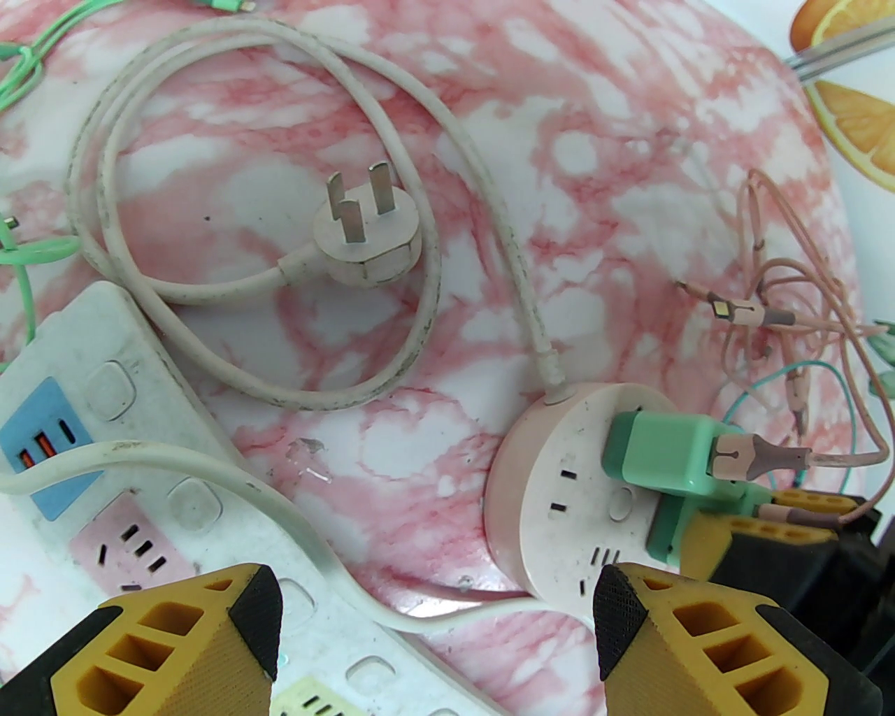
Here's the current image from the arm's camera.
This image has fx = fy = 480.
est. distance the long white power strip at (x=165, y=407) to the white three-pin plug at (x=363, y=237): 0.079 meters
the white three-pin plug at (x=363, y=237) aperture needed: 0.035 meters
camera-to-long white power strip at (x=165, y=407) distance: 0.118 meters
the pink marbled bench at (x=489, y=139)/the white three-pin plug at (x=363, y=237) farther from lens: The pink marbled bench
